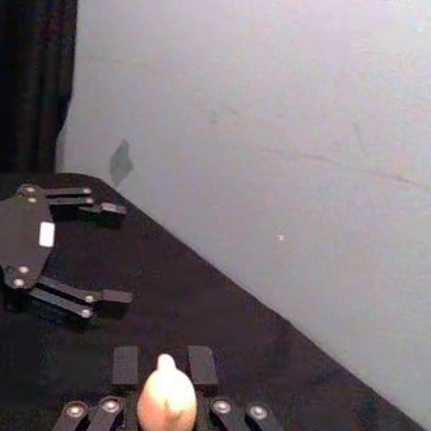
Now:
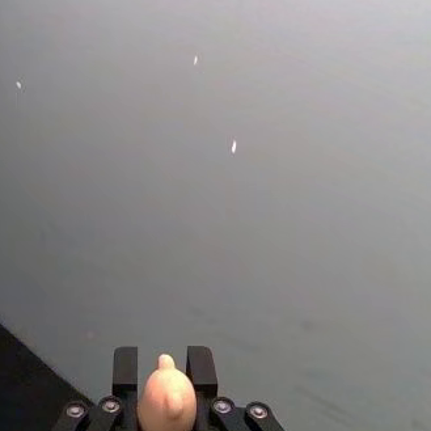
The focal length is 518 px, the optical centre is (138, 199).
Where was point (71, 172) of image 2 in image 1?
[252, 33]
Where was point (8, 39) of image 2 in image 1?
out of view
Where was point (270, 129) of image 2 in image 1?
out of view
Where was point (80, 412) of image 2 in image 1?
on the gripper
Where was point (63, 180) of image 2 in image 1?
[240, 45]
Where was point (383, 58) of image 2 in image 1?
out of view
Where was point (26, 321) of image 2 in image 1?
[195, 224]
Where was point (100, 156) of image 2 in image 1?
[295, 4]
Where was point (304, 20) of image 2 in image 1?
out of view
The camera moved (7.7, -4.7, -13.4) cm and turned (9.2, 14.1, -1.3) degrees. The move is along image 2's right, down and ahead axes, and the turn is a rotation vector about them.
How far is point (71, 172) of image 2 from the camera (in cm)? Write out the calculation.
Same point in image 1: (252, 33)
Lens distortion: small
Without the rotation = (252, 33) rotated by (-9.2, -14.1, 1.3) degrees = (123, 125)
Parallax in x = 123 − 71 = 52 px
Pixels from centre = 123 − 138 = -15 px
Depth = (focal length × move right − pixels from centre × move ahead) ÷ parallax = (518 × 7.7 − (-15) × (-13.4)) ÷ 52 = (3988.6 − 201) ÷ 52 = 3787.6 ÷ 52 = 72.8 cm
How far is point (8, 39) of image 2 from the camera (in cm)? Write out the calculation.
Same point in image 1: out of view, so can't triangulate
Depth by eye ≈ 85.8 cm
